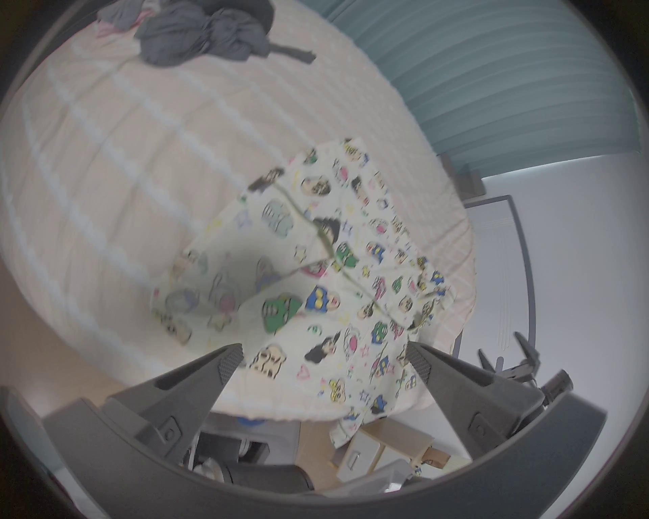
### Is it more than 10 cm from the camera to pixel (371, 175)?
yes

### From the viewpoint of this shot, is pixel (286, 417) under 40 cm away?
yes

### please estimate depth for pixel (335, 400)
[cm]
22.9 cm

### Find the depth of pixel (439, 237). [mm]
628 mm

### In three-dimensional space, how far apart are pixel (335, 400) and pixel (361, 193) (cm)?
37.8 cm

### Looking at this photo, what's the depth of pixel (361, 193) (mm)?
337 mm

